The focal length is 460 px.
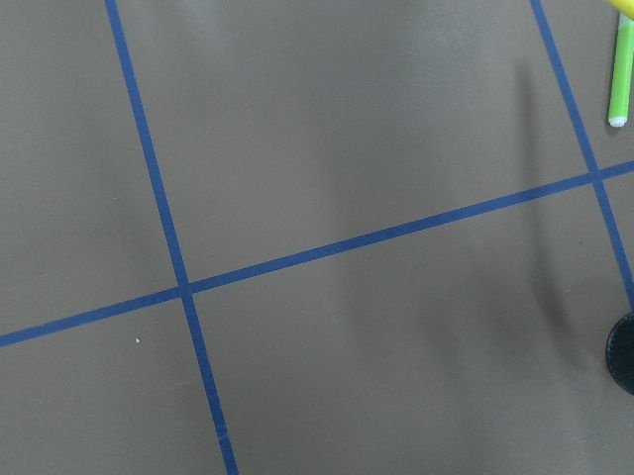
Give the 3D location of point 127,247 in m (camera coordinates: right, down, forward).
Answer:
(-0.175, 0.008, 0.424)

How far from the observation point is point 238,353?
1.378ft

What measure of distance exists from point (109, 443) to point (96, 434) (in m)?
0.01

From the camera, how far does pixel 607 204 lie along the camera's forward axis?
1.425ft

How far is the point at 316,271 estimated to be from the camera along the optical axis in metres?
0.43

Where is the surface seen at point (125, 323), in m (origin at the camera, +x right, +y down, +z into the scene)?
(-0.175, 0.077, 0.420)

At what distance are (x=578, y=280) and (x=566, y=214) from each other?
63 mm

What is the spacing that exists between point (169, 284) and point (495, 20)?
0.40m

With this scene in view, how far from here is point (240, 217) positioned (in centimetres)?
42.8

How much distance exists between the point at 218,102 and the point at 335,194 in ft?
0.46

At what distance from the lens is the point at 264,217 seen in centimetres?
42.9

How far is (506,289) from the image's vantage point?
42.7 cm

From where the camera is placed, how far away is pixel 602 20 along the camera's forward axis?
0.45 meters

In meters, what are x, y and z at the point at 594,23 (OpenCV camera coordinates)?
(0.272, -0.212, 0.447)

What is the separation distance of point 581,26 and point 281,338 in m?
0.42

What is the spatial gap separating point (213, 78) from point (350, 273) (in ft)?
0.74

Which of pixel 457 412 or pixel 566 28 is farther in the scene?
pixel 566 28

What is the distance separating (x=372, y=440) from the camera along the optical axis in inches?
16.40

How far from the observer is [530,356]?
423 millimetres
